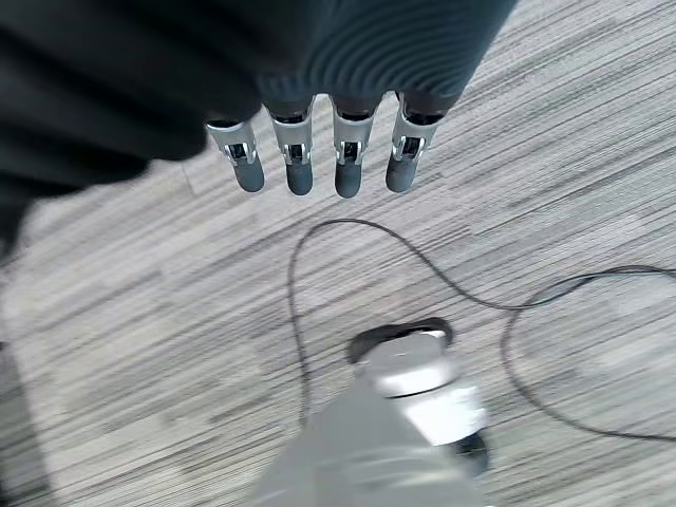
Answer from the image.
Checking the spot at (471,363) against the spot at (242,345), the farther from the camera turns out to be the spot at (242,345).
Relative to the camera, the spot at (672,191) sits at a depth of 52 centimetres.
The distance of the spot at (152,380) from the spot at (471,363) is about 63 centimetres.
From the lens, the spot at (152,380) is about 70 centimetres away.
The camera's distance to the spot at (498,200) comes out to 57 centimetres.
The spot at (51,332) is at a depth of 77 centimetres.
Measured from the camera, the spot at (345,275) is 61 centimetres away.
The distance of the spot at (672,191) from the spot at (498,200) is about 26 centimetres.
